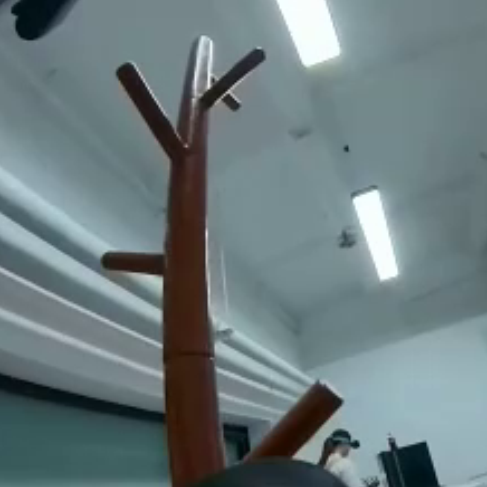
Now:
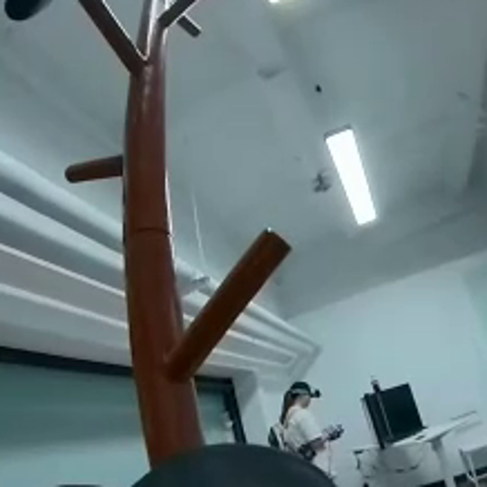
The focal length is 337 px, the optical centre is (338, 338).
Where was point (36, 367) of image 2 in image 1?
[54, 403]
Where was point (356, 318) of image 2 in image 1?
[374, 372]
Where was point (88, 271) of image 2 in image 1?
[121, 319]
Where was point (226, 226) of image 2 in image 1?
[252, 276]
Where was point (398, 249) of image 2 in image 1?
[419, 305]
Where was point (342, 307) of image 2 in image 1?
[361, 360]
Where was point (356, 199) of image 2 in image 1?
[379, 256]
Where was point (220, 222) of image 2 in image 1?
[246, 272]
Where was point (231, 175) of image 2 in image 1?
[259, 227]
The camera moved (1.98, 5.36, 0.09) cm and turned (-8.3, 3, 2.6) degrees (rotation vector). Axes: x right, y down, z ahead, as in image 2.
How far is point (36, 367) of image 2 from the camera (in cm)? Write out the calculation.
In image 1: (54, 403)
Lens distortion: too large to triangulate
Estimated depth ≈ 150.3 cm
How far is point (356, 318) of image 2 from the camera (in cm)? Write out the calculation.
In image 1: (374, 372)
Lens distortion: small
Corrected for the turn = (374, 372) rotated by (8.3, -3, -2.6) degrees = (356, 322)
Shift in y = 322 − 318 = 4 px, too small to triangulate
Estimated depth ≈ 435.0 cm
